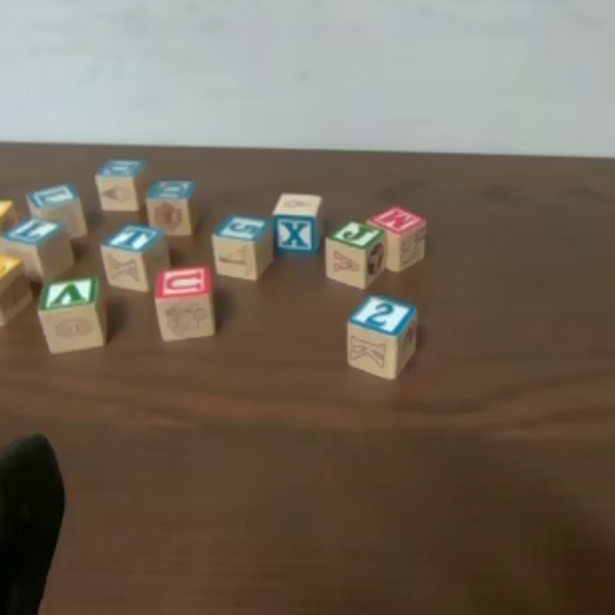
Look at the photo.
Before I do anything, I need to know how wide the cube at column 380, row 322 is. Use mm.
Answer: ~37 millimeters
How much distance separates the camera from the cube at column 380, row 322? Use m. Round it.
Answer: ~0.34 meters
